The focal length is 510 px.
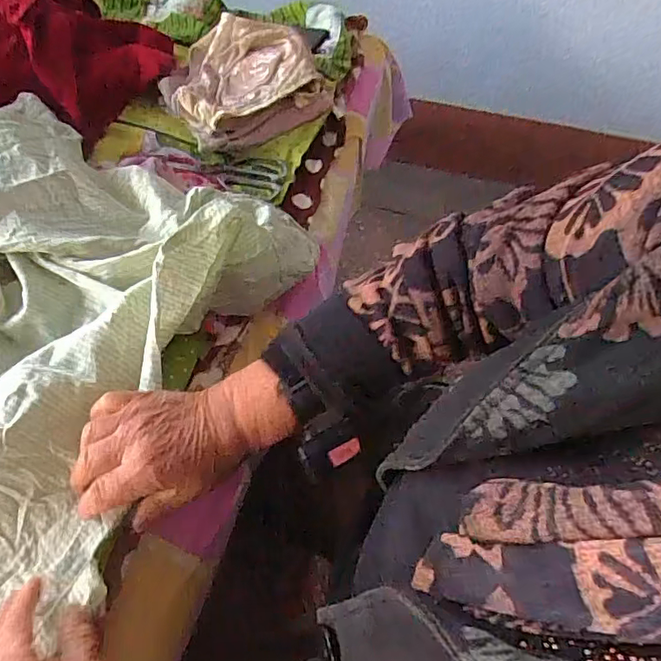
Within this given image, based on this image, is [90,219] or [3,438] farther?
[90,219]

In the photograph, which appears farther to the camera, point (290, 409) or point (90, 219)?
point (90, 219)

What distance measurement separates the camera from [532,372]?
22.4 cm

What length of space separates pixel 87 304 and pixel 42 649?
11.22 inches

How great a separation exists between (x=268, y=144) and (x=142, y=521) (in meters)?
0.488

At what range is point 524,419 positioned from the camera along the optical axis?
230 millimetres

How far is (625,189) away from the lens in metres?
0.281

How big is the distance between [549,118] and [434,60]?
37.3cm

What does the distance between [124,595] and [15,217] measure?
1.168 feet

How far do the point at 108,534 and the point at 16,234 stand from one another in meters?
0.290

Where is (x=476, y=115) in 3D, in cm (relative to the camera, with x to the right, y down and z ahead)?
(34.0, -53.7, 134.7)

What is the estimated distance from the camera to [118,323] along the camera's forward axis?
408 mm

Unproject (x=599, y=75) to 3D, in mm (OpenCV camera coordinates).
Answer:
(603, -602, 1326)

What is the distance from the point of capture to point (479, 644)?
18.4 cm

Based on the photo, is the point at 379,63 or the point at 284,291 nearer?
the point at 284,291

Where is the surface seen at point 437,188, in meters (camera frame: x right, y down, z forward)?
(0.264, -0.385, 1.439)

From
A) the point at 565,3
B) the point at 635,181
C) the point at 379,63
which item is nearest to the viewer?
the point at 635,181

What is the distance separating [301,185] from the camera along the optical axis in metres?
0.644

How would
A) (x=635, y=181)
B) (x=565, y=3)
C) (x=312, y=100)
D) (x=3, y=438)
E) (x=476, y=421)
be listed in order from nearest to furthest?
(x=476, y=421) → (x=635, y=181) → (x=3, y=438) → (x=312, y=100) → (x=565, y=3)

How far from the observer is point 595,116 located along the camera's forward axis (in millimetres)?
1419

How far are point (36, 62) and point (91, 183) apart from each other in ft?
0.772

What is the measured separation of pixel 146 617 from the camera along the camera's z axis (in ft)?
1.296

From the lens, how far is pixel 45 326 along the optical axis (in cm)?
43.7
